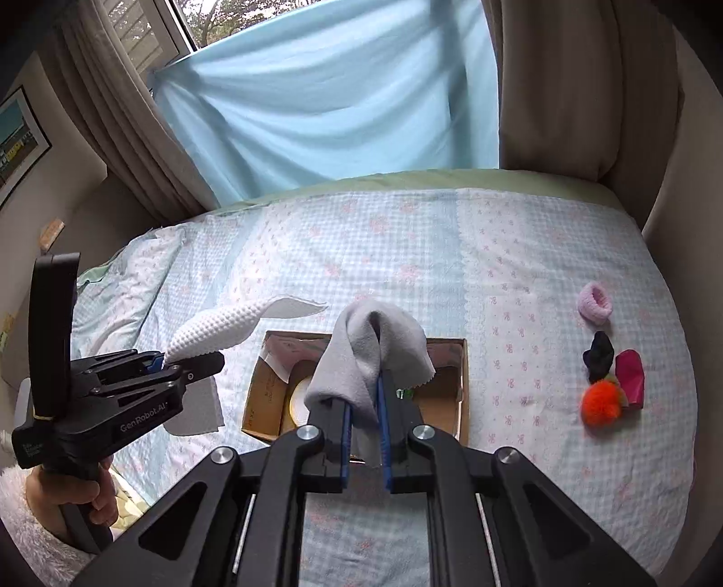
Where in the image can you see the bedspread? Answer: column 406, row 253
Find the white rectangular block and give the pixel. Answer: I can't tell, because I don't see any white rectangular block.
Less than 90cm from the camera: is that where the pink scrunchie is? Answer: Yes
Depth of the point at column 536, row 238 from the viewer? Answer: 50.6cm or so.
Where in the image do you see a grey microfibre cloth, and how far from the camera (in centimeters)? Answer: column 362, row 357, 12.2cm
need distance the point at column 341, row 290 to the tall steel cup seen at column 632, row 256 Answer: I can't see the tall steel cup here.
What depth would a depth sensor at the camera report for the point at column 403, row 246? Answer: 59.2cm, roughly.
